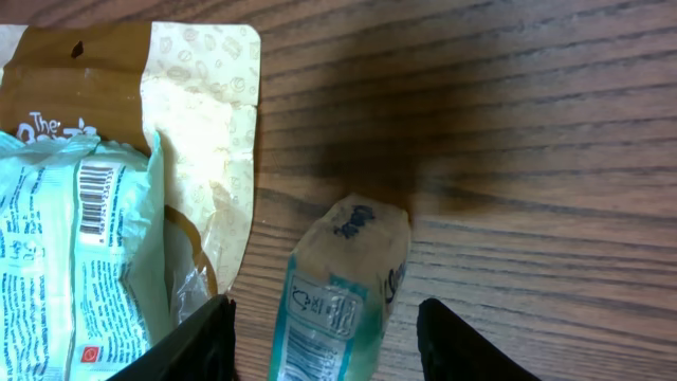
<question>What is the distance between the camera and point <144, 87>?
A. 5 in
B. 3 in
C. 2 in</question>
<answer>A.</answer>
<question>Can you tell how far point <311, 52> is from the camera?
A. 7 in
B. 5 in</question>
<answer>B.</answer>
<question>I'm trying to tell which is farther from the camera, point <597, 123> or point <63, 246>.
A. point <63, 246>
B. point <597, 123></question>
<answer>A.</answer>
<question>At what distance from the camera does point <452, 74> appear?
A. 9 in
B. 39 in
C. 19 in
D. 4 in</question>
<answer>D.</answer>
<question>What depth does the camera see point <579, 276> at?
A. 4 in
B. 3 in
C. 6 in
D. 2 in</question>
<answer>A.</answer>
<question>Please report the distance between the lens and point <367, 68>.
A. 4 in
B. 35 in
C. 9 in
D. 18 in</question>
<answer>A.</answer>
